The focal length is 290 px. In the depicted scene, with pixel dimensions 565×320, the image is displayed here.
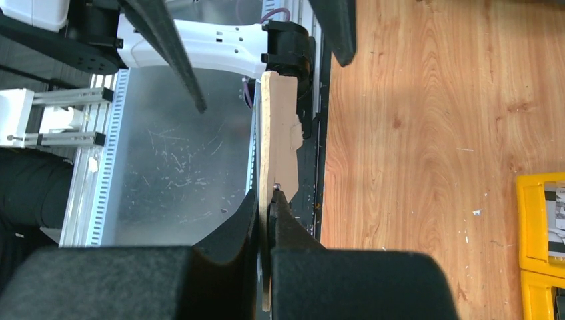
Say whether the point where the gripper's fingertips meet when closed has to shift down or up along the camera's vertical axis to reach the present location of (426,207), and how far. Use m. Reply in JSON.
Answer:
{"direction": "down", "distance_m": 0.054}

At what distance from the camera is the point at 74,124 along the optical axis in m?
0.710

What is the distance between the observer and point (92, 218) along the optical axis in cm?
63.8

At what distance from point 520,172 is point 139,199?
0.672 m

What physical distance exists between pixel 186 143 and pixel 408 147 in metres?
0.421

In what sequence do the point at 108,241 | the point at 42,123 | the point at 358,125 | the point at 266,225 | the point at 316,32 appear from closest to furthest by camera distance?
1. the point at 266,225
2. the point at 358,125
3. the point at 316,32
4. the point at 108,241
5. the point at 42,123

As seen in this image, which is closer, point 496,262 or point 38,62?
point 496,262

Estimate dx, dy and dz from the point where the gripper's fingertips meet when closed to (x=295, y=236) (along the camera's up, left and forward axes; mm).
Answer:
(-4, -11, -63)

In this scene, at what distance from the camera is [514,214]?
395 millimetres

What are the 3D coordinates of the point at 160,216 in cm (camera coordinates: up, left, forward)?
(-11.8, 24.1, 58.0)

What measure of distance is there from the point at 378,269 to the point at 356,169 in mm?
458

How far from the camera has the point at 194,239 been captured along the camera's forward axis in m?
0.546

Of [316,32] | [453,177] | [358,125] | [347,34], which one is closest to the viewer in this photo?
[347,34]

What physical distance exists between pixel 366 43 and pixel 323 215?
0.314 metres

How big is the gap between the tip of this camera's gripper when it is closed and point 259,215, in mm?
40

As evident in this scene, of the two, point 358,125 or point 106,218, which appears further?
point 106,218

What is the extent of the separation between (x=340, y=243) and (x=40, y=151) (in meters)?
0.812

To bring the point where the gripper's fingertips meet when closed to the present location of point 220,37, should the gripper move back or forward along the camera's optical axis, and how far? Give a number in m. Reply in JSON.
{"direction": "forward", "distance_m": 0.237}

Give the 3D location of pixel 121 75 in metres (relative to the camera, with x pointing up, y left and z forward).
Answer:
(0.202, 0.385, 0.692)

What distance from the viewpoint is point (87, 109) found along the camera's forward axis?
27.79 inches

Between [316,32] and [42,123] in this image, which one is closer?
[316,32]

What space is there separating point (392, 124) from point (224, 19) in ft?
1.400

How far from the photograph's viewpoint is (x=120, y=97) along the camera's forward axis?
2.227ft

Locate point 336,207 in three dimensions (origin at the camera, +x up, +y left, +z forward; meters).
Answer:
(-0.082, -0.093, 0.474)

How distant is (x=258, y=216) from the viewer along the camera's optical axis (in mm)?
108

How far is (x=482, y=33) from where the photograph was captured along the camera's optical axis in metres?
0.453

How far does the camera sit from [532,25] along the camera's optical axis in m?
0.432
